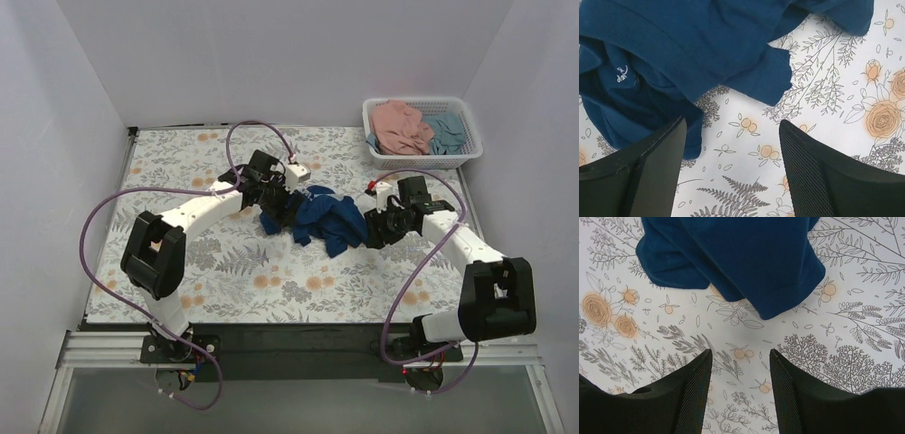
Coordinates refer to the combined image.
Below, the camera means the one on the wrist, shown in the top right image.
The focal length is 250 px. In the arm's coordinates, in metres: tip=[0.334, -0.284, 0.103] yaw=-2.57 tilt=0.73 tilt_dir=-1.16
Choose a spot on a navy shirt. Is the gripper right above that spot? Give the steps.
Navy shirt: pixel (706, 21)
Where the gripper would land: (718, 98)
Error right in the picture ≈ -0.013 m
Error up in the picture ≈ 0.062 m
Picture right, in the arm's axes = (cos(yaw), sin(yaw)) = (cos(-2.57), sin(-2.57)) = (-0.841, -0.541)
Picture up, in the arm's axes = (-sin(yaw), cos(yaw)) = (0.541, -0.841)
Move = error right * picture right + error up * picture up = -0.013 * (-0.841, -0.541) + 0.062 * (0.541, -0.841) = (0.044, -0.045) m
Target = tip + move = (0.334, -0.284) + (0.044, -0.045) = (0.378, -0.329) m
Length of the move = sqrt(0.044^2 + (-0.045)^2) = 0.063 m
Lined up (within 0.02 m)? 0.063 >= 0.02, so no
